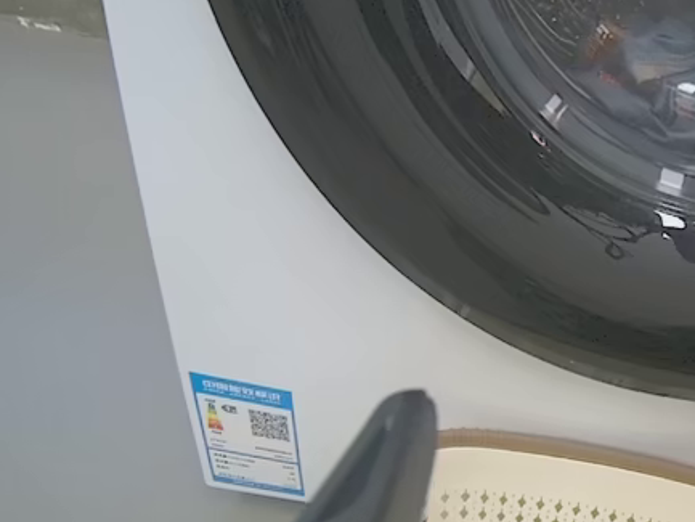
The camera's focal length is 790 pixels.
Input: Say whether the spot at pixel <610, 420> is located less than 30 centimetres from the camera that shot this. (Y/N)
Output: N
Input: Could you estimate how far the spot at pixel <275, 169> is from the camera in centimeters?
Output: roughly 44.6 centimetres
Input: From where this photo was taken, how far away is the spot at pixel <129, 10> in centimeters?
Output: roughly 43.0 centimetres
